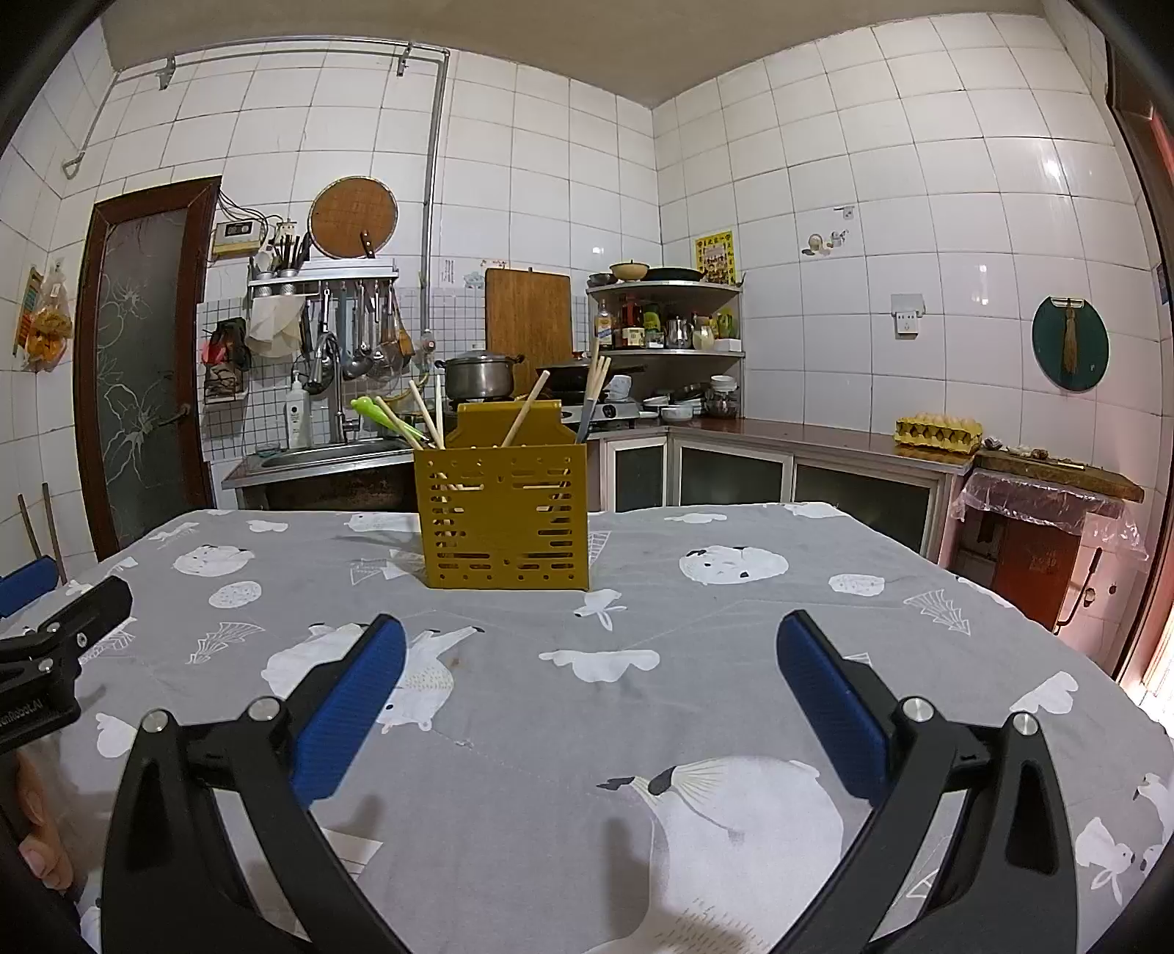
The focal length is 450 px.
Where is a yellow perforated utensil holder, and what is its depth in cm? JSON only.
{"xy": [503, 514], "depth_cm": 38.7}
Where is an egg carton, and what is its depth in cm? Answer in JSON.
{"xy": [939, 432], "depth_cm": 112.7}
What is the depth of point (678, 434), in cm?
169.5
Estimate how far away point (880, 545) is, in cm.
45.7
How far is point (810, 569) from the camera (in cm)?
41.5
